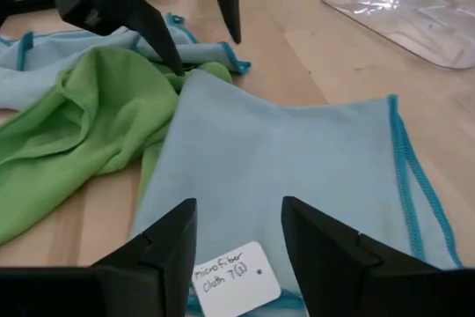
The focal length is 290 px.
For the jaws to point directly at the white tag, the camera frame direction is down.
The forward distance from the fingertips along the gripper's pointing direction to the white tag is 5 centimeters.
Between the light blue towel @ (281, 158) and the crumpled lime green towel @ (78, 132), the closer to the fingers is the light blue towel.
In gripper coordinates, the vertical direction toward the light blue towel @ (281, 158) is down.
